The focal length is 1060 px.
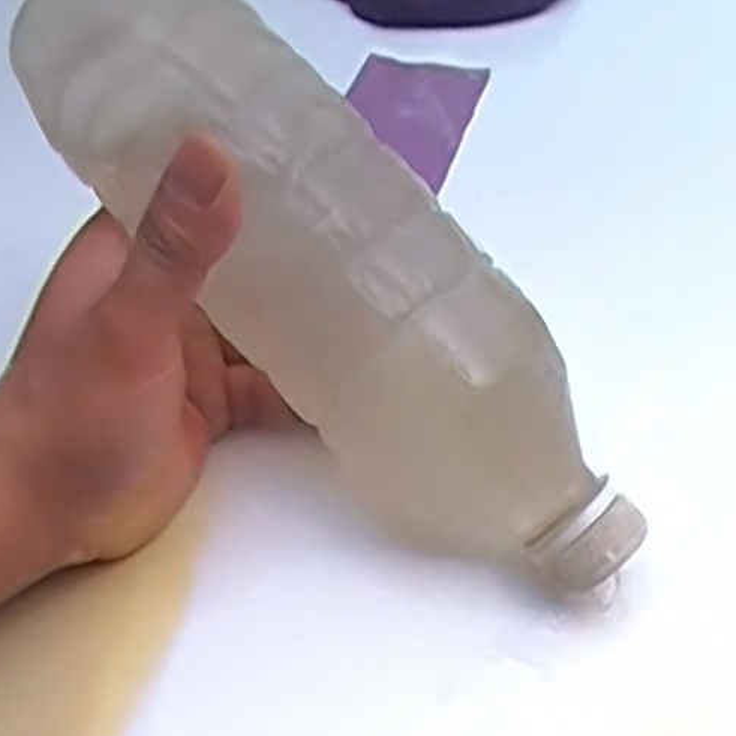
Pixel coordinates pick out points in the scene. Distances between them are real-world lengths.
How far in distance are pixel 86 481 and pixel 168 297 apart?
5.5 centimetres

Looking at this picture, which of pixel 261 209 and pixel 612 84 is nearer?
pixel 261 209

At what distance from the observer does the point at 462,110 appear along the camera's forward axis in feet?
1.441

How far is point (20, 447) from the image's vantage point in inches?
11.07

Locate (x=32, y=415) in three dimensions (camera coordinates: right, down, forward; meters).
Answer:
(-0.089, 0.013, 0.282)

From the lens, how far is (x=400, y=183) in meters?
0.288

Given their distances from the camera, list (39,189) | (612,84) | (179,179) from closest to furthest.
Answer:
1. (179,179)
2. (39,189)
3. (612,84)

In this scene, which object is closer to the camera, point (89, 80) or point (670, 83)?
point (89, 80)

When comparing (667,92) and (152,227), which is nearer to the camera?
(152,227)

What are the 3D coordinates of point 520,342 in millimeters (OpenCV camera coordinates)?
(40, -7, 280)

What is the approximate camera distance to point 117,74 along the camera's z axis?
29.2 centimetres

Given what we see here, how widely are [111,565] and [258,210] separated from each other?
0.124 meters

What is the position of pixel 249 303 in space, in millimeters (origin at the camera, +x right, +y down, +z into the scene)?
(-33, -18, 295)

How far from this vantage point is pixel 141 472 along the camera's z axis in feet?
0.963

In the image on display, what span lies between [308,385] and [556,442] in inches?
2.77

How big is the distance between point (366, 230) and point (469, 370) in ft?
0.156

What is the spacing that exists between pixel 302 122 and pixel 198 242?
0.042m

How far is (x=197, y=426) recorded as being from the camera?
34.3 centimetres

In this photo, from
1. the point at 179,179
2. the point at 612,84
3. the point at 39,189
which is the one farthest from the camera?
the point at 612,84

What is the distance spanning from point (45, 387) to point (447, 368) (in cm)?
10.6

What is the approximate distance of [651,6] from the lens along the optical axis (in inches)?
20.97

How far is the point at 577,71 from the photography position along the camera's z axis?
0.525m

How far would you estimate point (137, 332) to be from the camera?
28.2 cm
